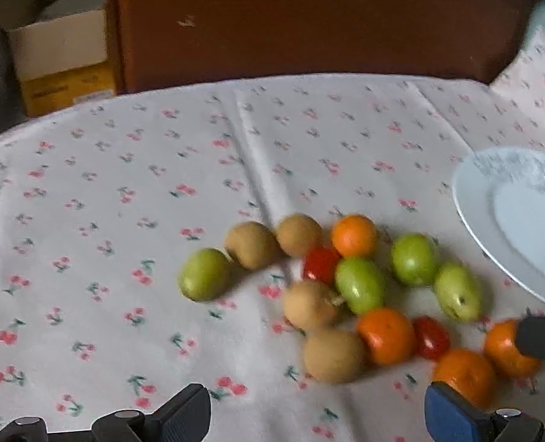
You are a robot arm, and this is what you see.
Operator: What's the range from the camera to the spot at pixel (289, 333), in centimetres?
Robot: I'd estimate 23.6 cm.
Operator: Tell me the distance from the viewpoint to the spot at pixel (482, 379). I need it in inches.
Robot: Roughly 7.4 in.
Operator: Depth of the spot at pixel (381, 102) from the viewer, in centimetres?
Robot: Close to 44.2 cm.
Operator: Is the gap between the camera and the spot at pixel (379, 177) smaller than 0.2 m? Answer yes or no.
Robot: No.
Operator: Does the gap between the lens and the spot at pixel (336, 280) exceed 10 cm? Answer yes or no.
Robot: Yes.
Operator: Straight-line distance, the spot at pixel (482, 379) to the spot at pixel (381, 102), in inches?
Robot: Close to 12.6 in.
